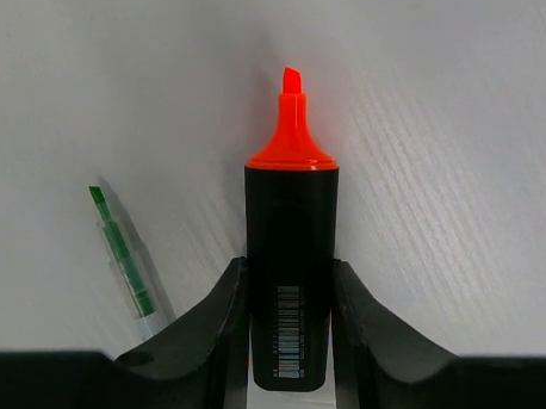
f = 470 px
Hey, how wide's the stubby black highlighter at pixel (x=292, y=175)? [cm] The stubby black highlighter at pixel (x=292, y=175): about 2.6 cm.
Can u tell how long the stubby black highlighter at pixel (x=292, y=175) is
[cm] It comes to about 10.0 cm.
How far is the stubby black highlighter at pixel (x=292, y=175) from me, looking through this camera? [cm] The camera is 12.9 cm from the stubby black highlighter at pixel (x=292, y=175).
